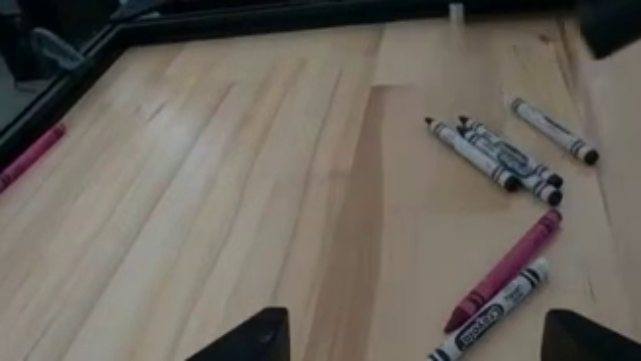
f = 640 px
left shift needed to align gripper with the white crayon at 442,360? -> no
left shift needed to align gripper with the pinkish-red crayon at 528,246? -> no
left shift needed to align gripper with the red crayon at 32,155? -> yes
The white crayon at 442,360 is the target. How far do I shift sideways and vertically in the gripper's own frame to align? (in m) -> right by 0.02 m and down by 0.08 m
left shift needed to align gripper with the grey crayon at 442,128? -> no
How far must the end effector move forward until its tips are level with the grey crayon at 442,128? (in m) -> roughly 0.29 m
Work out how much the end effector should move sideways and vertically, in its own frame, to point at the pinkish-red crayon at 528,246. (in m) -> right by 0.07 m and down by 0.05 m
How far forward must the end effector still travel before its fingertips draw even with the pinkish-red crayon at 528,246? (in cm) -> roughly 18 cm
